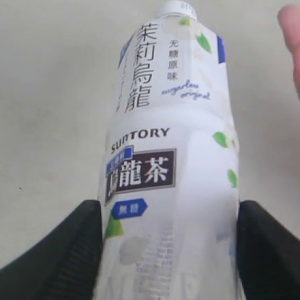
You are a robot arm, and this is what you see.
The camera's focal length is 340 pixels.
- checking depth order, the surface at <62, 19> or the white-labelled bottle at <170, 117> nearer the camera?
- The white-labelled bottle at <170, 117>.
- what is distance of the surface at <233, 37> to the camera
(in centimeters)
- 31.6 cm.
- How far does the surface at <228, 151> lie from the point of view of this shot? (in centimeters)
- The depth is 12.2 cm.
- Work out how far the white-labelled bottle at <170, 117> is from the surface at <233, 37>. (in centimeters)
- My estimate is 23.0 cm.
